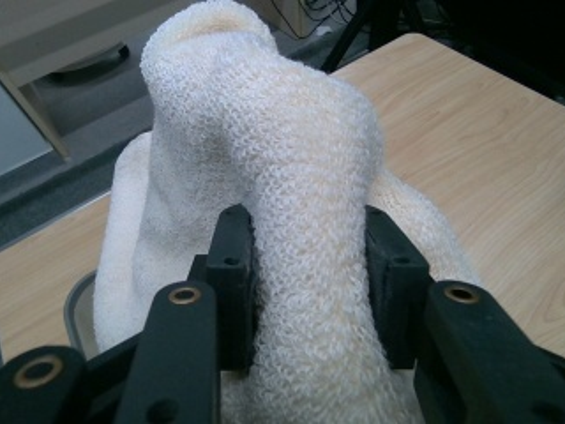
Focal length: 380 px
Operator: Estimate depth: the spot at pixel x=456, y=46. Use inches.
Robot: Approximately 62.2 inches.
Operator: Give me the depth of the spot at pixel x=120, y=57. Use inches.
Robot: It's about 70.5 inches away.
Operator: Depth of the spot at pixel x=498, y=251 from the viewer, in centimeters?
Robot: Maybe 44.8 centimeters.
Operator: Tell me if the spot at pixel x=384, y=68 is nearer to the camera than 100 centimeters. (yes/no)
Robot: Yes.
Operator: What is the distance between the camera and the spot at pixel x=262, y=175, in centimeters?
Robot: That's 9.0 centimeters.
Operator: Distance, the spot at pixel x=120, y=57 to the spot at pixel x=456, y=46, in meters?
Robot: I get 1.492 meters.
